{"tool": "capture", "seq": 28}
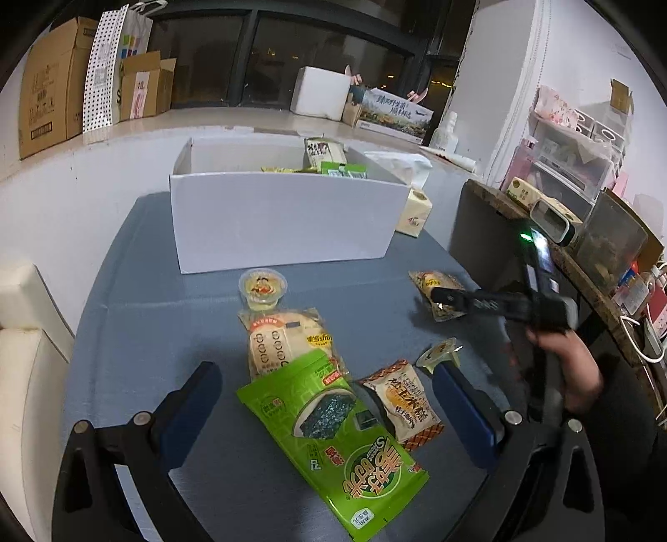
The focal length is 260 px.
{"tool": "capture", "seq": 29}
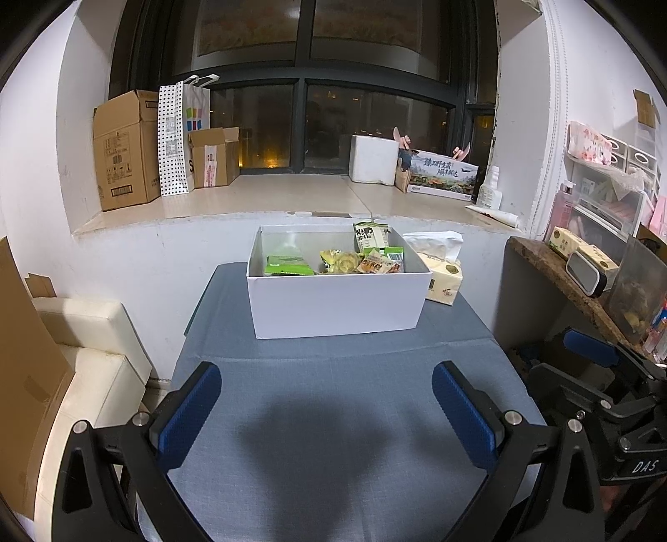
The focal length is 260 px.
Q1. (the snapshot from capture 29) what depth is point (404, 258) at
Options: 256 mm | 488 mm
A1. 488 mm

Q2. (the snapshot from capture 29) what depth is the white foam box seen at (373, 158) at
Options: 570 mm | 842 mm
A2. 842 mm

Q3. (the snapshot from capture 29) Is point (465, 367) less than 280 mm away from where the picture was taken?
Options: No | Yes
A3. No

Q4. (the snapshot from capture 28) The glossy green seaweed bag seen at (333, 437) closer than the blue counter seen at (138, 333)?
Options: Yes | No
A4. Yes

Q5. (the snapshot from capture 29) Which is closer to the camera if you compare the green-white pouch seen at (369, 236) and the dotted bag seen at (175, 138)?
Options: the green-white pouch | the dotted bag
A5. the green-white pouch

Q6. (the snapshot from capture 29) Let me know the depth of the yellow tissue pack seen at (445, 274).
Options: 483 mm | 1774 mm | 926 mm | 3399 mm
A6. 483 mm

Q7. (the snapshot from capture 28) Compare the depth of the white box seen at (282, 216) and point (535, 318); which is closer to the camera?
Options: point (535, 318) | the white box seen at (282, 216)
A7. point (535, 318)

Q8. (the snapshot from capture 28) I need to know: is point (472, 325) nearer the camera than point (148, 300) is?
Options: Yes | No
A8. No

